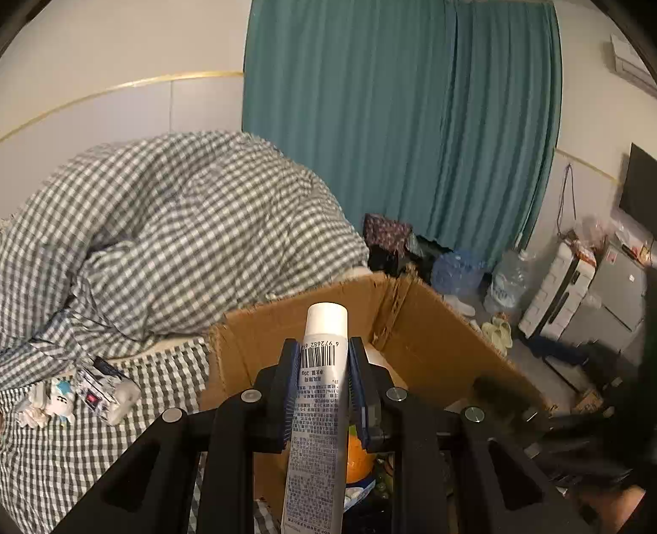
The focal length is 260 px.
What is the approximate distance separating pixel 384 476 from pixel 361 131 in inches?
67.26

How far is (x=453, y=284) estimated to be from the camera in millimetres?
1561

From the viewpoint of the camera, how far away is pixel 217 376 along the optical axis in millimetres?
198

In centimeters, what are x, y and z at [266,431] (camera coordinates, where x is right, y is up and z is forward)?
(-1.7, -4.6, 6.1)

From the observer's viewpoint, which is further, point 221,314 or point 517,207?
point 517,207

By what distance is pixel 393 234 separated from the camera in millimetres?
1927

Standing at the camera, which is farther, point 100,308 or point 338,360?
point 100,308

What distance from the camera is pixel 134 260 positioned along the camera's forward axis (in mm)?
306

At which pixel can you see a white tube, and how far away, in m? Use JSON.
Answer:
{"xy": [318, 396], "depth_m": 0.099}

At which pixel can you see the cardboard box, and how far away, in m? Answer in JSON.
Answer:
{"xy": [421, 329], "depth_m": 0.327}

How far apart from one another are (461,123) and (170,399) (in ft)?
7.772

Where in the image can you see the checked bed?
[97,434]

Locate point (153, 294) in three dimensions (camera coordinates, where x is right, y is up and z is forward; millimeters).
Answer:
(-253, -37, 317)

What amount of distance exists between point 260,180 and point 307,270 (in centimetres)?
18.3

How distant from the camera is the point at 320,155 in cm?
145.6

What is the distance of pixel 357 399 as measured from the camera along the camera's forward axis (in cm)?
8.1

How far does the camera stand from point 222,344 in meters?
0.238

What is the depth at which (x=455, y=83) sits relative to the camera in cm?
154.2

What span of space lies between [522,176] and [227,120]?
1.893 metres
